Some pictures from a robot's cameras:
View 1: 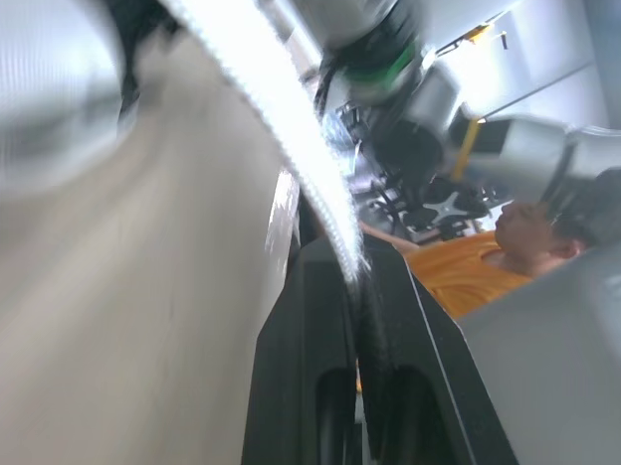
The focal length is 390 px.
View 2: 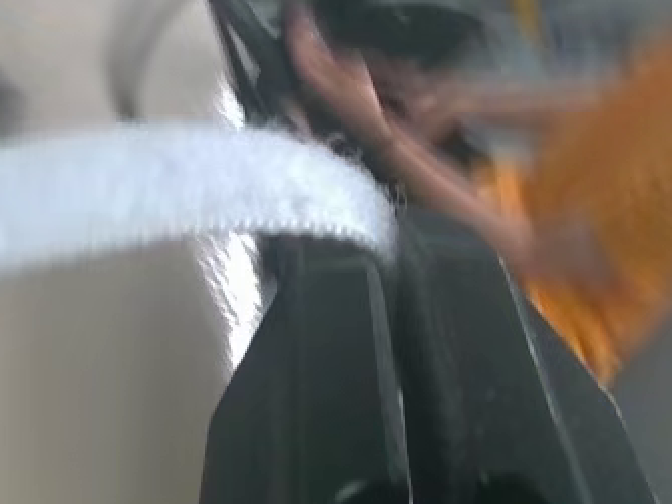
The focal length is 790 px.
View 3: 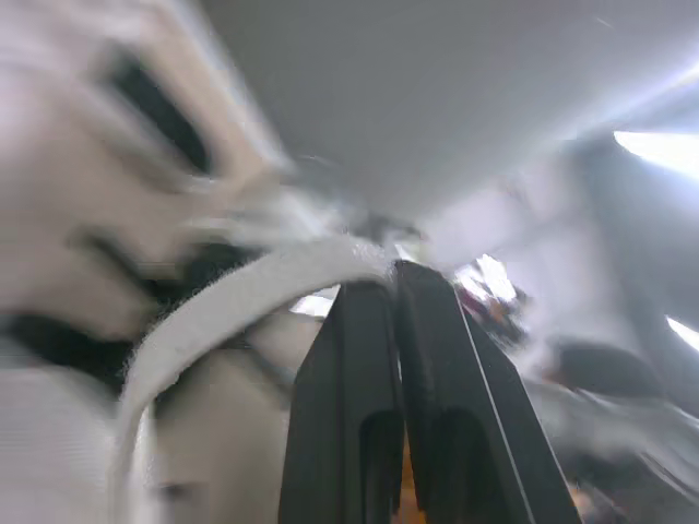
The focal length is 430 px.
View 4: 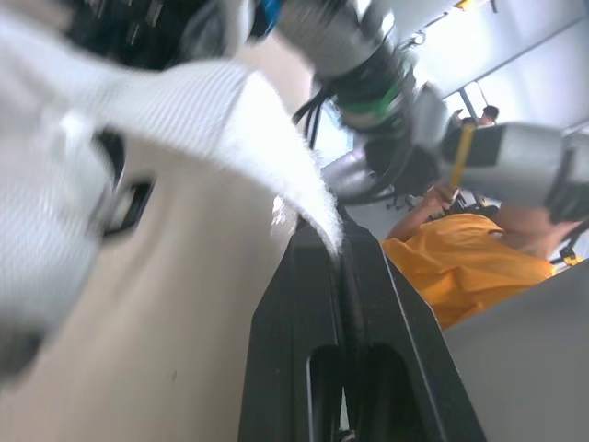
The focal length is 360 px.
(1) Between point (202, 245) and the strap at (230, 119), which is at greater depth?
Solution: point (202, 245)
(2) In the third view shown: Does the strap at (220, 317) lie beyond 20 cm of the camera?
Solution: No.
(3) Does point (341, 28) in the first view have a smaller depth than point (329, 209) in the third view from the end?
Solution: No.
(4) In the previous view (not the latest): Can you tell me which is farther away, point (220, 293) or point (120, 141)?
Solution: point (120, 141)
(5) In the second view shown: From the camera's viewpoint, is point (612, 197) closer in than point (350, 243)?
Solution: No.
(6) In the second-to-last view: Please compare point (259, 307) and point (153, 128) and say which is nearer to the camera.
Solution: point (259, 307)
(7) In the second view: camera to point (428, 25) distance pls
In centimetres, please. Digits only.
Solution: 29.9
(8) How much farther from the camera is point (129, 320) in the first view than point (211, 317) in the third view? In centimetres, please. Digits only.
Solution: 8.8
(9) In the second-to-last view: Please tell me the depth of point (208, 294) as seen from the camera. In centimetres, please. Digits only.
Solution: 8.0
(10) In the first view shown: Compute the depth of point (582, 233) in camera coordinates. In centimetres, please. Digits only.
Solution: 29.2
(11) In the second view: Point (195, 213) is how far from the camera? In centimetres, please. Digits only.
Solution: 7.5
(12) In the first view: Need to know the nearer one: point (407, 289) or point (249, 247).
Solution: point (407, 289)
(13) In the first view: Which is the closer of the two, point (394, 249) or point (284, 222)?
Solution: point (394, 249)
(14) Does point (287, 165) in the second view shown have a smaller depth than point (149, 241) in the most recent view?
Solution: Yes.
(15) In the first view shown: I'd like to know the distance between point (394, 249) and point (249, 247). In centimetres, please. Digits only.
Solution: 19.5
